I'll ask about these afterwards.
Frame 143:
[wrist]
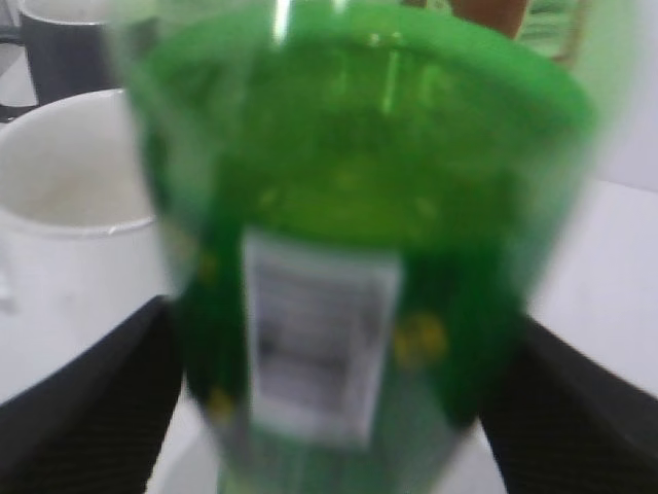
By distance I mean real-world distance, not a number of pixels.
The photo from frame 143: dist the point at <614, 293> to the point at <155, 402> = 0.27 metres.
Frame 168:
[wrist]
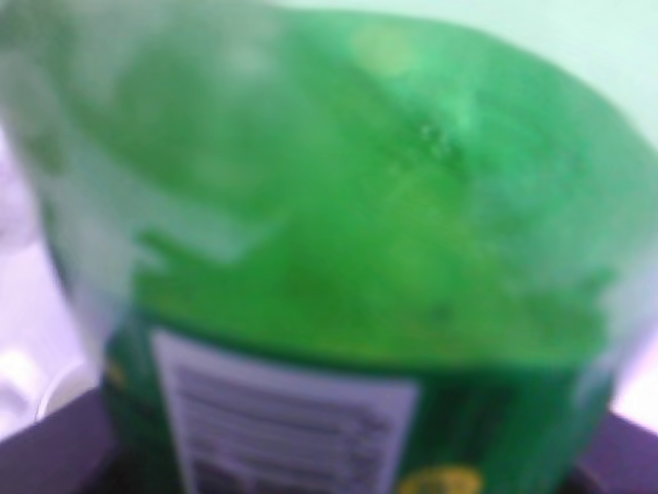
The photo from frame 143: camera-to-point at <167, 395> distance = 0.11 metres.
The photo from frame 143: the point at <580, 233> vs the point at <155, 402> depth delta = 0.22 metres.
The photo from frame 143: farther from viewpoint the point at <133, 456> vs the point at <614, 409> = The point at <133, 456>.
